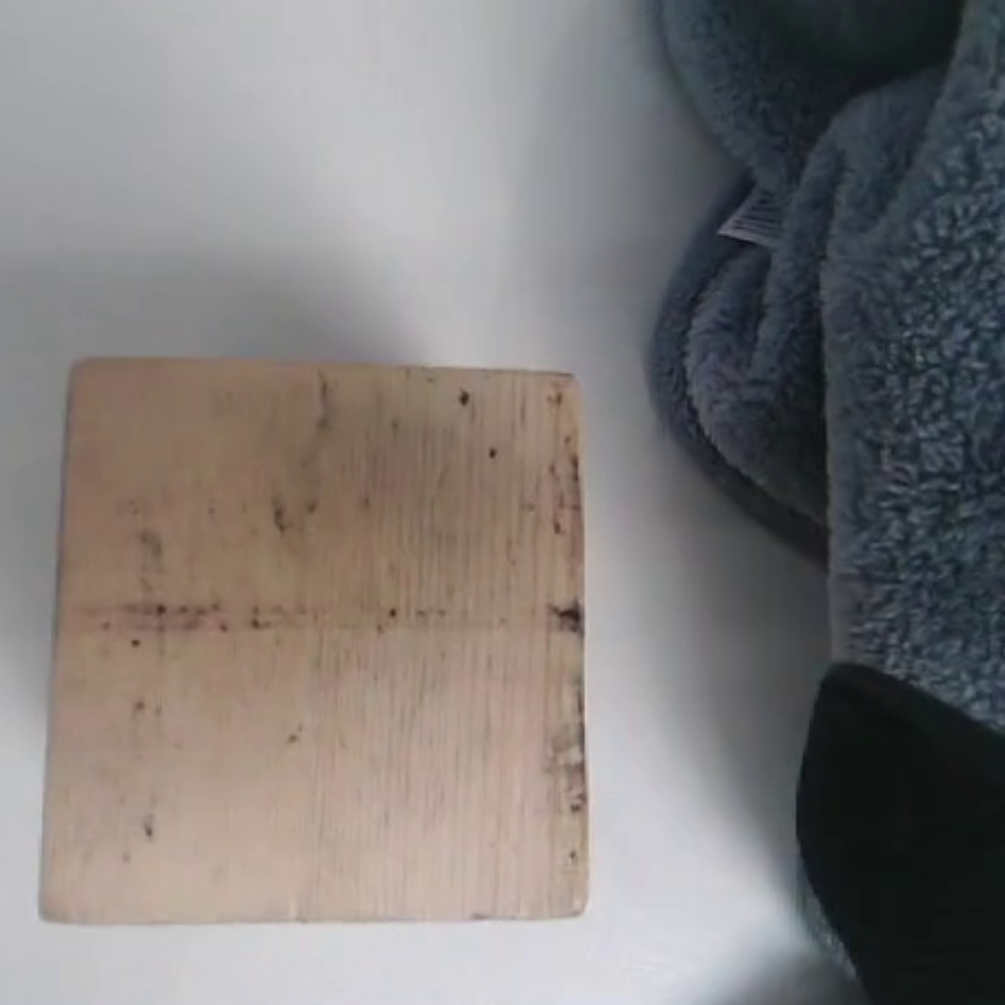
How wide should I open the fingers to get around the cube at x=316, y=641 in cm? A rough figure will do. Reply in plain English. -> 8 cm, roughly.
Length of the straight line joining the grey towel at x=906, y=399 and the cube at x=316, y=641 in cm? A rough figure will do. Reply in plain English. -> I'd say 10 cm.
